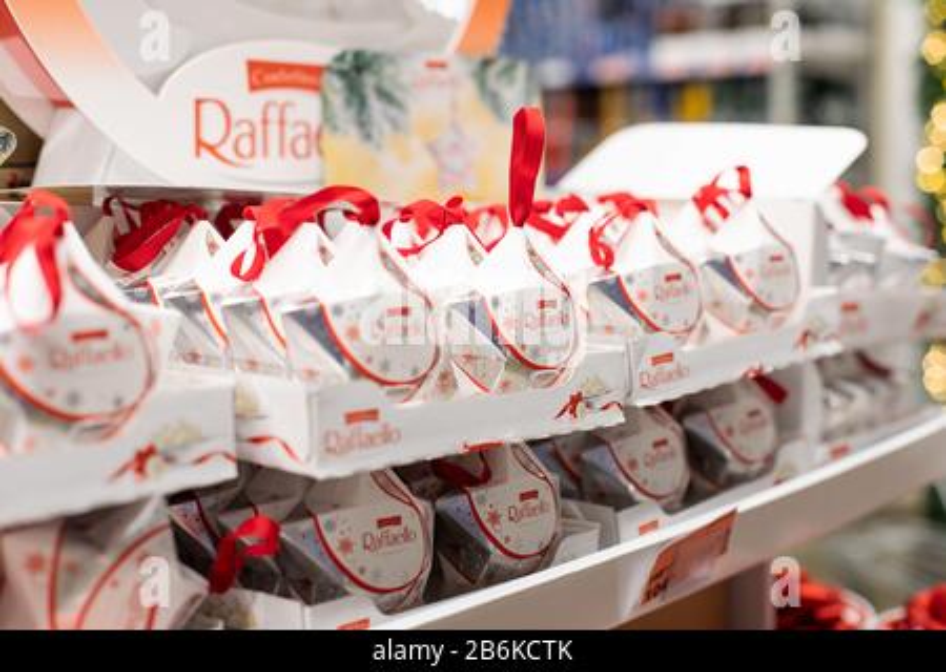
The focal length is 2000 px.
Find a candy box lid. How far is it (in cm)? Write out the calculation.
Position in the image: (715, 154)
Edge pixels: (562, 179), (862, 152)
Size in pixels = sqrt((862 - 562)^2 + (179 - 152)^2) = 301 px
Physical size: about 27.2 cm
Distance from the camera = focal length * physical size / size in pixels = 2000 * 27.2 / 301 = 180.7 cm
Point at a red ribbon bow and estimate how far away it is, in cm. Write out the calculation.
Position in the image: (295, 217)
Edge pixels: (230, 269), (366, 192)
Size in pixels = sqrt((366 - 230)^2 + (269 - 192)^2) = 156 px
Physical size: about 10.2 cm
Distance from the camera = focal length * physical size / size in pixels = 2000 * 10.2 / 156 = 130.8 cm
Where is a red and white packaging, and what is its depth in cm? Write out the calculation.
Position in the image: (364, 318)
Edge pixels: (345, 221), (394, 400)
Size in pixels = sqrt((394 - 345)^2 + (400 - 221)^2) = 186 px
Physical size: about 11.6 cm
Distance from the camera = focal length * physical size / size in pixels = 2000 * 11.6 / 186 = 124.7 cm
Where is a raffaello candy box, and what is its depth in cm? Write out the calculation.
Position in the image: (738, 255)
Edge pixels: (709, 183), (770, 328)
Size in pixels = sqrt((770 - 709)^2 + (328 - 183)^2) = 157 px
Physical size: about 12.3 cm
Distance from the camera = focal length * physical size / size in pixels = 2000 * 12.3 / 157 = 156.7 cm
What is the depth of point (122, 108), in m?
1.543
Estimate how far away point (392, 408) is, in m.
1.250
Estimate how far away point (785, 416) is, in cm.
168.5
